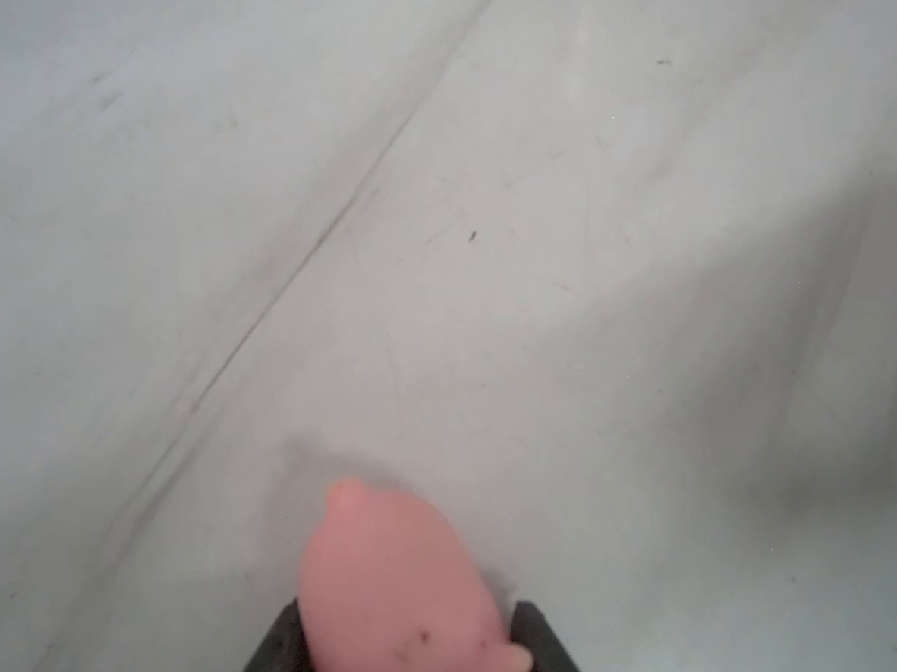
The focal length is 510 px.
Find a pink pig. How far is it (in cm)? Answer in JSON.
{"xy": [422, 668], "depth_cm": 7.4}
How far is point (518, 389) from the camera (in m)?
0.109
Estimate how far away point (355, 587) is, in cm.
8.0
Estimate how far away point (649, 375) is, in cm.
11.0
